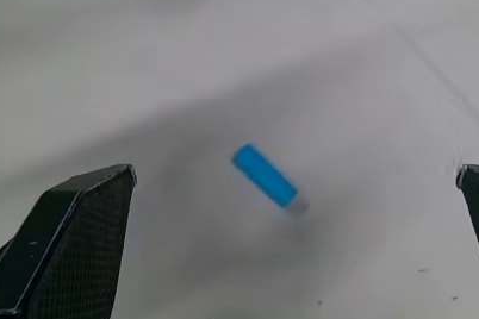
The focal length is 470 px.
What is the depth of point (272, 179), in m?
0.222
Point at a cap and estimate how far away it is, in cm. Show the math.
Location: (266, 175)
Opposite edges: (237, 150), (300, 210)
Size in the image = √((300 - 237)² + (210 - 150)²) = 87 px
Physical size ≈ 4.2 cm
Distance = focal length · physical size / size in the image = 470 · 4.2 / 87 = 22.7 cm
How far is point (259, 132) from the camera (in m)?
0.247
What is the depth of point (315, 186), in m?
0.235
